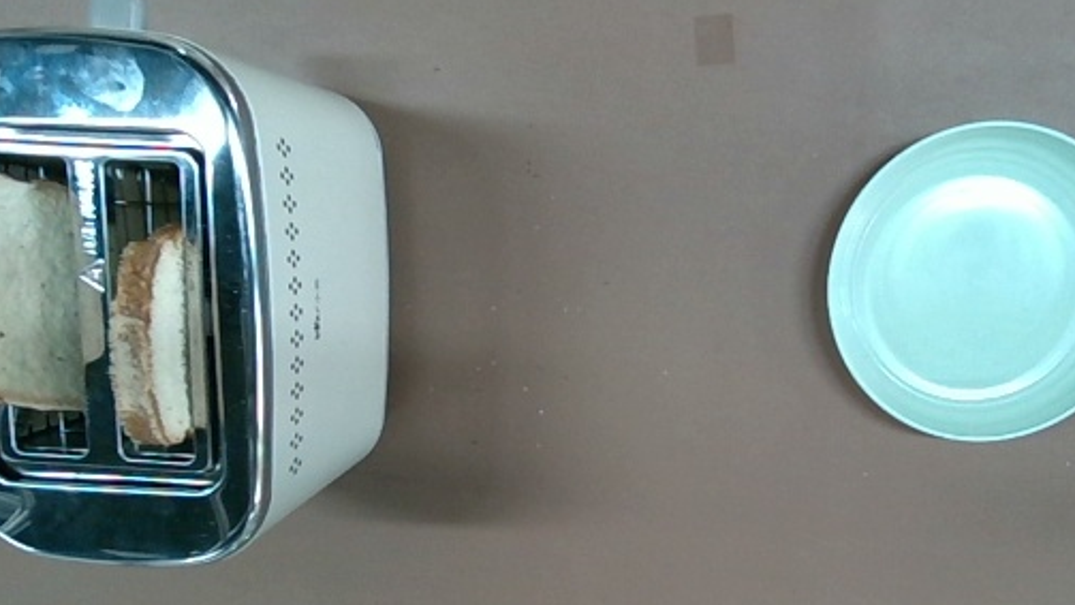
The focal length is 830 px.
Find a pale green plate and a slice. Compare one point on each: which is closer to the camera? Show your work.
Pale green plate: pixel (992, 255), depth ~ 52.4 cm
Slice: pixel (20, 340), depth ~ 36.8 cm
Comparison: 36.8 < 52.4
Closer to the camera: slice
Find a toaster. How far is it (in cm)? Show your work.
Pixel: (161, 131)
Opposite edges: (172, 37), (172, 563)
Apparent size = 563 - 37 = 526 px
Physical size ~ 24.3 cm
Depth = focal length * physical size / apparent size = 830 * 24.3 / 526 = 38.3 cm
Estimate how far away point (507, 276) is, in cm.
54.6
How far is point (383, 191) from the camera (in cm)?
52.5
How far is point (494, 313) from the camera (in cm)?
55.0
